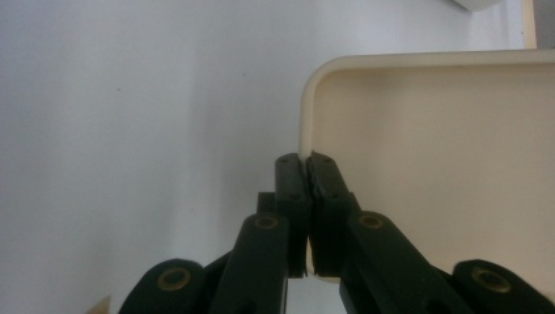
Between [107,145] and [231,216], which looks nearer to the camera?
[107,145]

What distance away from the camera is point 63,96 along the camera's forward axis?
127mm

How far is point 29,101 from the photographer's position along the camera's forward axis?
12.1 centimetres

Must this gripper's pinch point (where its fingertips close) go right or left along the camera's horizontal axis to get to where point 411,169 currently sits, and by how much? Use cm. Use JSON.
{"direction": "right", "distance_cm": 3.9}

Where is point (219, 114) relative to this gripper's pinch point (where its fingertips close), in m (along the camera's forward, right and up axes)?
(0.047, -0.041, 0.030)

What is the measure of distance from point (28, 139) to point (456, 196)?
17.5cm

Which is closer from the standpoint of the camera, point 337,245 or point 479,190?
point 337,245

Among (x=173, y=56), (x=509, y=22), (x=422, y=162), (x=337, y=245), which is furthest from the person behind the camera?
(x=509, y=22)

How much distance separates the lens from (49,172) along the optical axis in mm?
122

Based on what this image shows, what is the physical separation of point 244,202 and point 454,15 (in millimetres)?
281

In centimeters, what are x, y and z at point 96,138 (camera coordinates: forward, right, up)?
(13.1, -8.4, 0.9)

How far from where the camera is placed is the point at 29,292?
116mm

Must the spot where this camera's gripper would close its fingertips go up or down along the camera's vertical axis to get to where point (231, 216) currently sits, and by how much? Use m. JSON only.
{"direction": "down", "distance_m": 0.026}

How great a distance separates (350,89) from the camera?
0.318 feet

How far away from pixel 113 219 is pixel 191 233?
0.04 m

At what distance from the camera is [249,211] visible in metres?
0.16

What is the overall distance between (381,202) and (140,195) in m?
0.11

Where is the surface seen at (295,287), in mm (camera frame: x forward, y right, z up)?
(171, 11, -78)

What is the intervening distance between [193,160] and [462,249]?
12.9 centimetres

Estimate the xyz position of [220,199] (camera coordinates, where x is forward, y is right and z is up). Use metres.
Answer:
(0.155, -0.031, -0.023)

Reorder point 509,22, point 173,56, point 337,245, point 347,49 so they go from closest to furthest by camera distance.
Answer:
point 337,245 → point 173,56 → point 347,49 → point 509,22

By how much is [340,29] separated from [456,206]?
0.499 feet

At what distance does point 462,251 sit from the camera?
0.11 m

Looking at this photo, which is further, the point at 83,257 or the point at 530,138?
the point at 83,257

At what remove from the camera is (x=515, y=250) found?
11.3cm

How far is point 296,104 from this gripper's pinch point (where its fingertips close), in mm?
82

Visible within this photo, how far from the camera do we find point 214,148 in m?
0.16
